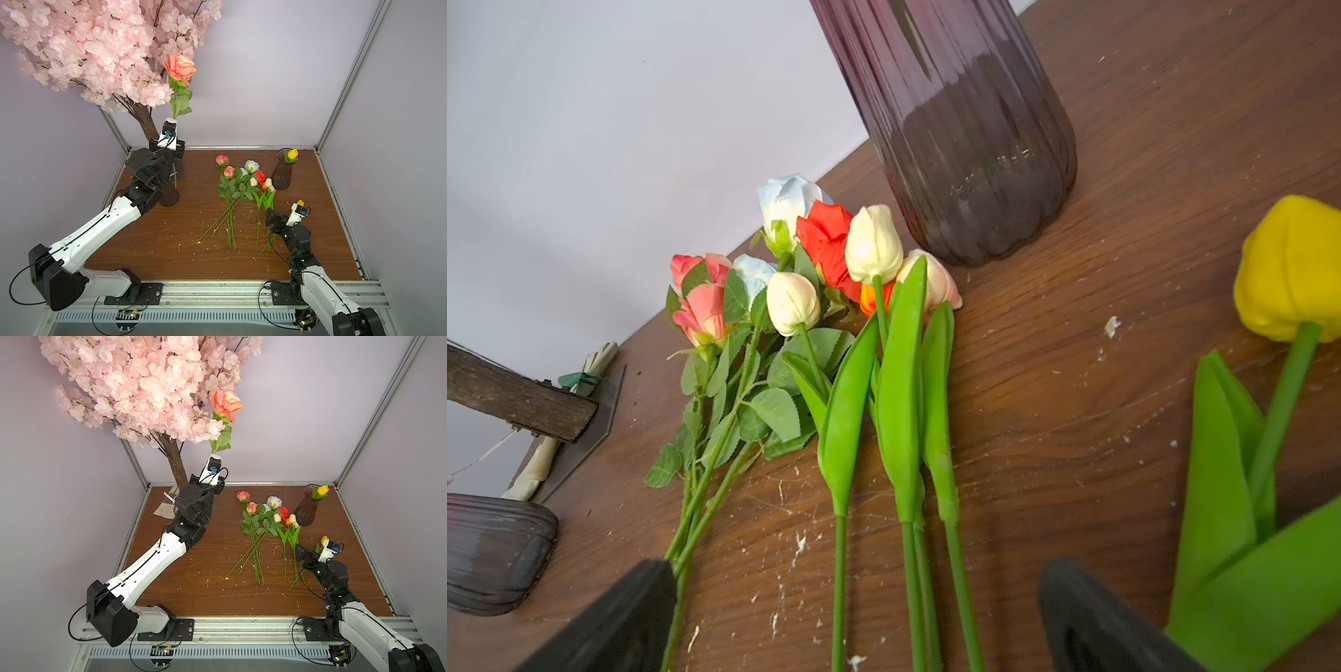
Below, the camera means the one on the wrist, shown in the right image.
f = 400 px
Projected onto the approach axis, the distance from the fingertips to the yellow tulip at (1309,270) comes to 60 mm.
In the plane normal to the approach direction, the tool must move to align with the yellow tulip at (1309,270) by 140 mm right and 56 mm up.
